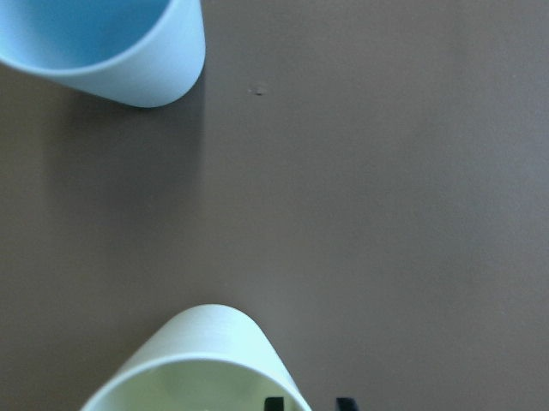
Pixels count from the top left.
What's the depth of pixel (188, 289) in this frame? Answer in millimetres. Roughly is fine.
Answer: approximately 199 mm
Is pixel (195, 355) farther from the camera than pixel (331, 23), or is it the other way around?
Answer: pixel (331, 23)
What's the 3D distance pixel (331, 23) to pixel (188, 289)? Answer in millimetres. Roughly is fine.
Answer: approximately 152 mm
